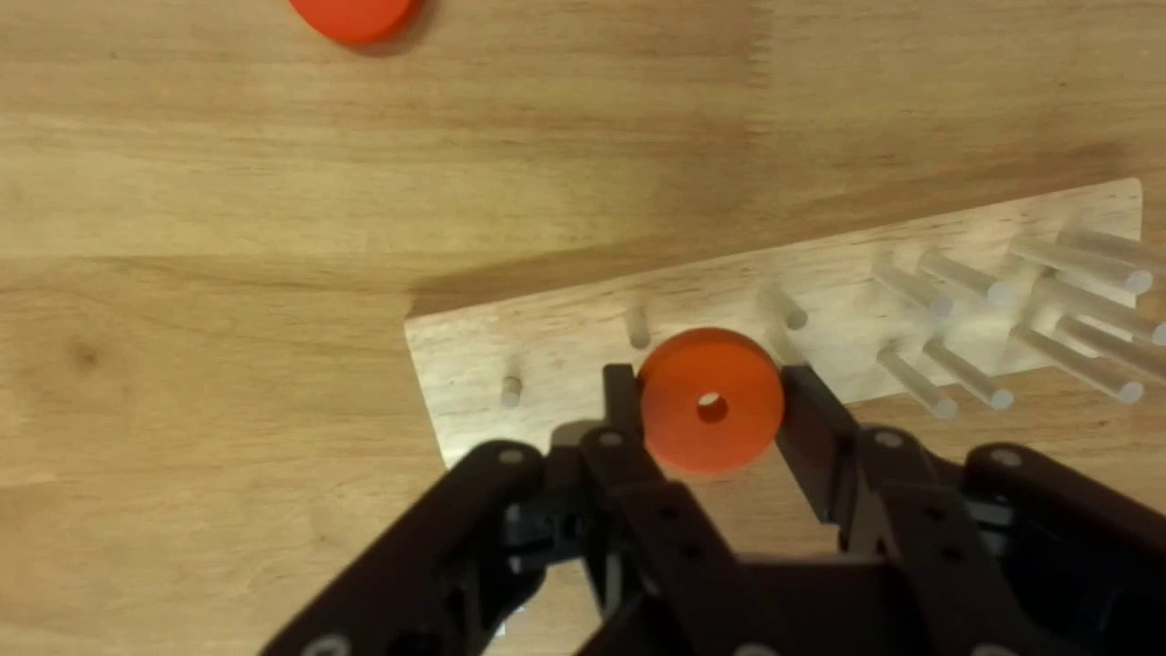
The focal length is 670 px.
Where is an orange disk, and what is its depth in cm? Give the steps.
Pixel: (714, 369)
Opposite edges: (706, 327), (718, 474)
Size in the image = sqrt((718 - 706)^2 + (474 - 327)^2) = 147 px
True size: about 3.6 cm
Distance = focal length * true size / size in the image = 670 * 3.6 / 147 = 16.4 cm
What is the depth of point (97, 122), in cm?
18.6
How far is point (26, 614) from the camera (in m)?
0.238
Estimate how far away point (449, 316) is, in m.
0.195
